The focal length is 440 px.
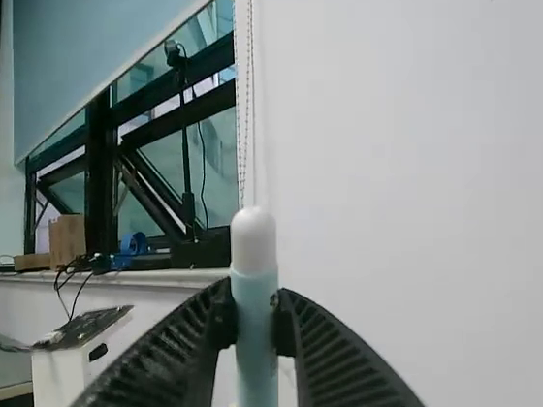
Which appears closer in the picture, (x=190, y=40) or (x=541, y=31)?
(x=541, y=31)

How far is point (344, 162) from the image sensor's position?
1.972 feet

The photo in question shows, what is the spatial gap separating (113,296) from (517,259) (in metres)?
0.949

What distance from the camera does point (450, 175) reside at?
1.618ft

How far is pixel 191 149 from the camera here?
42.92 inches

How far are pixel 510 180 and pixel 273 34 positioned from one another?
41.3cm

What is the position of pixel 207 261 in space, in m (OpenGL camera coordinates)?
(-0.134, -0.120, -0.915)

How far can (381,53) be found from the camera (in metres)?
0.552

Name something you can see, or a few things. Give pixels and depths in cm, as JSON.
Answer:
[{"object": "pen", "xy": [254, 292], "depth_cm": 12.2}]

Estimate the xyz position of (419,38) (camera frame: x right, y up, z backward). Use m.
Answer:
(0.175, 0.196, -0.515)

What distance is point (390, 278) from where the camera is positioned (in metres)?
0.549

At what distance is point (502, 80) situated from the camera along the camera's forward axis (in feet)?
1.476

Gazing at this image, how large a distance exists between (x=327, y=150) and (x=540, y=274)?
308 millimetres

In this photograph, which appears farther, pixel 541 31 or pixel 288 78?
pixel 288 78

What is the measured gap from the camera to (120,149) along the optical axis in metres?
1.341

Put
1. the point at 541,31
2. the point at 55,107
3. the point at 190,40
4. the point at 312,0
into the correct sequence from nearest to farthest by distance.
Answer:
the point at 541,31 → the point at 312,0 → the point at 190,40 → the point at 55,107

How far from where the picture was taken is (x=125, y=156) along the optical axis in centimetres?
131.9

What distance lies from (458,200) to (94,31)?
3.348 feet
